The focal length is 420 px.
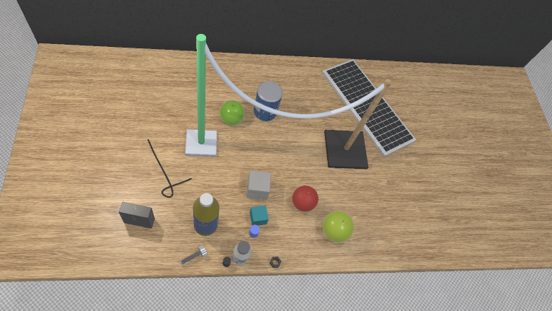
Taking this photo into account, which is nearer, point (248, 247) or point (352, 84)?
point (248, 247)

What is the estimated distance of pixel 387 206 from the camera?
1.213 meters

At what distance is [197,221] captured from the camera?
1.007m

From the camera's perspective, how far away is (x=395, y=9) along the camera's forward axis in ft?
4.251

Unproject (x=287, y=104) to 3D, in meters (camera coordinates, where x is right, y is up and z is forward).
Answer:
(0.038, 0.161, 1.329)

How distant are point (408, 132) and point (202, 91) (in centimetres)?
69.5

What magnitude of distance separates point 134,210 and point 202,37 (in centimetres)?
45.3

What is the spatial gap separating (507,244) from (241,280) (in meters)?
1.128

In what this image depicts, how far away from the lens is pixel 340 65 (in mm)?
1425

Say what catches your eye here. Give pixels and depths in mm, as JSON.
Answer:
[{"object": "bolt", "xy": [194, 255], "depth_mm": 1038}, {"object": "bottle", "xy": [241, 252], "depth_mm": 986}, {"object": "box", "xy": [137, 215], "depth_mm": 1000}, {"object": "can", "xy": [268, 98], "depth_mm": 1193}]

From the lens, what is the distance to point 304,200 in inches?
43.79

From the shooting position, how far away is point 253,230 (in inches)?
42.55

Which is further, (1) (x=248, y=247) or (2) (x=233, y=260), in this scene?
(2) (x=233, y=260)

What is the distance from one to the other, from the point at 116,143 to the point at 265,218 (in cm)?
47.8

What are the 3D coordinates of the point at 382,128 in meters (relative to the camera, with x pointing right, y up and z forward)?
(0.335, 0.084, 1.322)

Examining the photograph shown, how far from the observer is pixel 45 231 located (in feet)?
3.366

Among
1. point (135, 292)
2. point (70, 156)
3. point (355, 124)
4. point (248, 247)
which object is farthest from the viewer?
point (135, 292)

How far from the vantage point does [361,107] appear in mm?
1350
